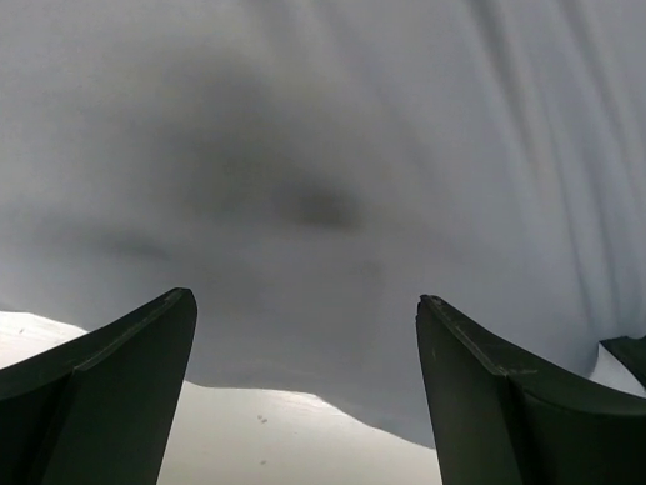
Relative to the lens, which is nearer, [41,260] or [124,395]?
[124,395]

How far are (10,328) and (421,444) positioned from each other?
34.4cm

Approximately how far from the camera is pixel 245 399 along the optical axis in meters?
0.38

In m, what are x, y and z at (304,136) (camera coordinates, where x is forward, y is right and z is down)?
(0.310, -0.012, -0.067)

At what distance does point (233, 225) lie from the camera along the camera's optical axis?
323mm

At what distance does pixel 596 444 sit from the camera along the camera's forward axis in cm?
5.1

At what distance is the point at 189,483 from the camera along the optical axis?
383 millimetres

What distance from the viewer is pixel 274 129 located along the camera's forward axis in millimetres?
307

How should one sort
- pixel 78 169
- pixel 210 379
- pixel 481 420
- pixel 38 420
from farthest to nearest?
pixel 210 379 → pixel 78 169 → pixel 481 420 → pixel 38 420

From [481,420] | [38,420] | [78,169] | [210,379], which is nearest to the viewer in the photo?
[38,420]

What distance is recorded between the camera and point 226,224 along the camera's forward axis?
1.057ft

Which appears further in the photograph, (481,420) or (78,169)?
(78,169)

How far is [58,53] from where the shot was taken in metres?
0.28

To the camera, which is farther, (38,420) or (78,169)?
(78,169)

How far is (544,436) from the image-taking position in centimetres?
6.3

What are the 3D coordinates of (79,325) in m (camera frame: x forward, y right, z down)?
(0.326, -0.164, 0.056)

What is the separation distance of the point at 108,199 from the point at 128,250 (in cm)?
3.5

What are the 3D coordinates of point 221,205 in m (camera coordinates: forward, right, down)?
(0.319, -0.066, -0.024)

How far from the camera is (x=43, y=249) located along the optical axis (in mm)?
301

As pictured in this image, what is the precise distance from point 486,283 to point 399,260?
0.212 feet

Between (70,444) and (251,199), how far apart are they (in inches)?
9.90

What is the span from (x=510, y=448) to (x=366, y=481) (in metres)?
0.40

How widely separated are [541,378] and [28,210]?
0.996 ft
